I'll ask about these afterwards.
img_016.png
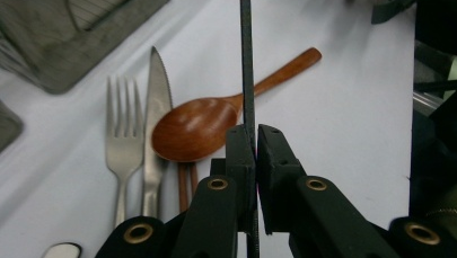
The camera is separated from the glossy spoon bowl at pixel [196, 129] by 161 millimeters.
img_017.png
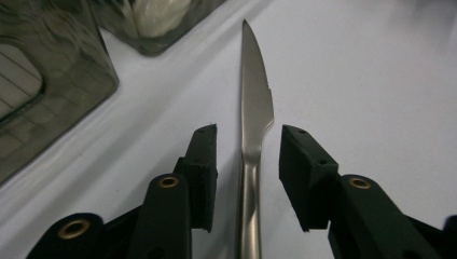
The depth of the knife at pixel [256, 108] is 150 millimeters.
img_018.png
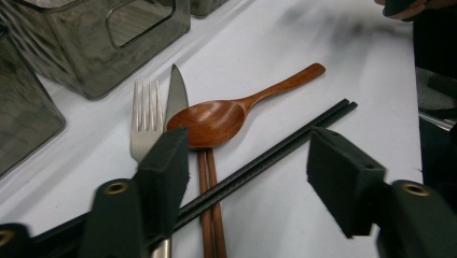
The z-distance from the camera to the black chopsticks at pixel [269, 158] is 176 millimeters.
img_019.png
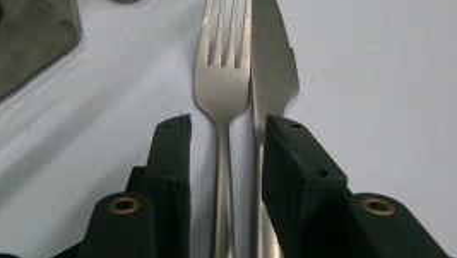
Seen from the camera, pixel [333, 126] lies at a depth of 158 millimeters.
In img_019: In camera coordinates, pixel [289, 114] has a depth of 157 millimeters.
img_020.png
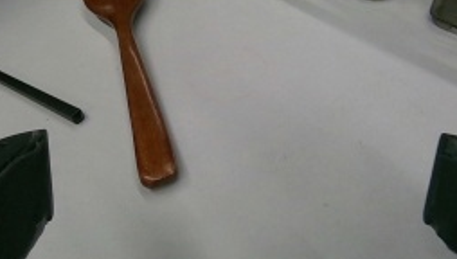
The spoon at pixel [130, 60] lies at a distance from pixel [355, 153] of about 115 millimeters.
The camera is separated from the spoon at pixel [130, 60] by 195 millimeters.
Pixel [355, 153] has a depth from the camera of 157 millimeters.
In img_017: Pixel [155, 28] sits 143 millimeters from the camera.
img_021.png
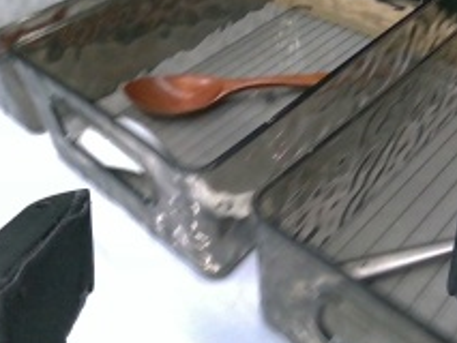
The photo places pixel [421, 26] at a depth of 256 millimeters.
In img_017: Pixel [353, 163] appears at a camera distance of 144 millimeters.
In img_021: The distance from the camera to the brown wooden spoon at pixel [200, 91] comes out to 311 millimeters.
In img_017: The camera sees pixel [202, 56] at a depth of 167 millimeters.
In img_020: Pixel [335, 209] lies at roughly 144 millimeters from the camera.
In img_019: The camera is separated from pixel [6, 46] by 120 millimeters.
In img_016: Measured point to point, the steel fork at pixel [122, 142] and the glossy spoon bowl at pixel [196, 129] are 50 millimeters apart.
